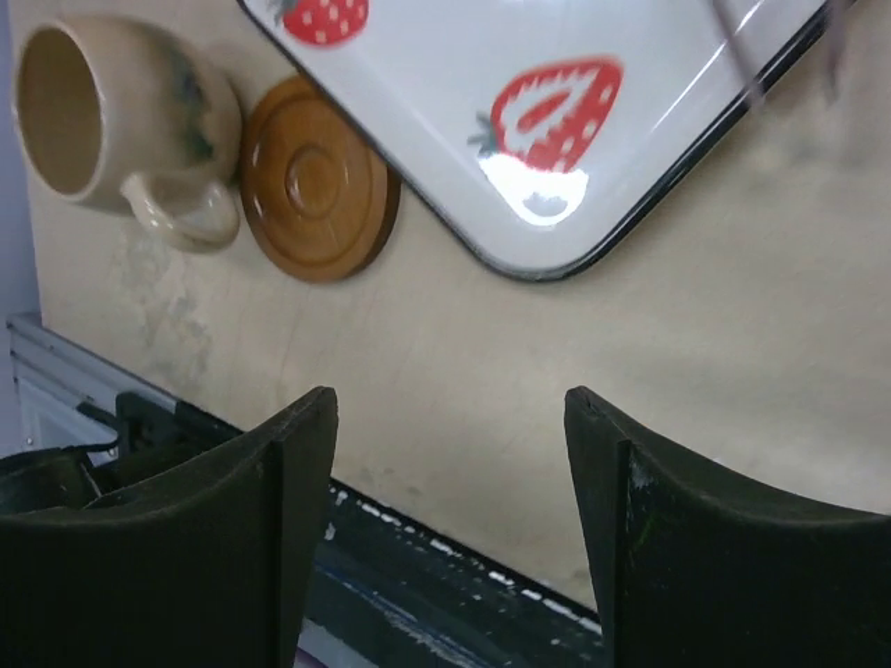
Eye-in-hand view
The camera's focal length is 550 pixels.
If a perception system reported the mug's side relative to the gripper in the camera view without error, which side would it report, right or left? Left.
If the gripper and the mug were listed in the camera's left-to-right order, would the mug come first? Yes.
